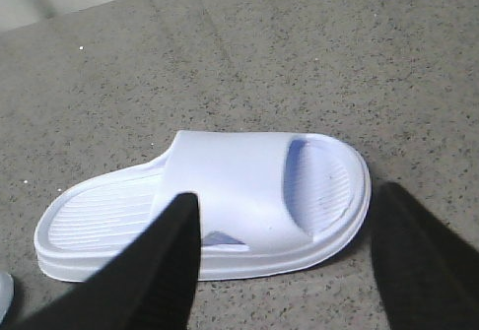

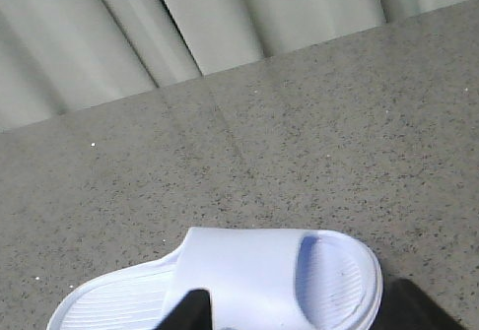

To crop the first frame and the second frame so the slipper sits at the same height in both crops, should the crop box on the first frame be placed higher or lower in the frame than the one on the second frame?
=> Higher.
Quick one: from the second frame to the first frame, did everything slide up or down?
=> Up.
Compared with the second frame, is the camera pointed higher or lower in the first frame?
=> Lower.
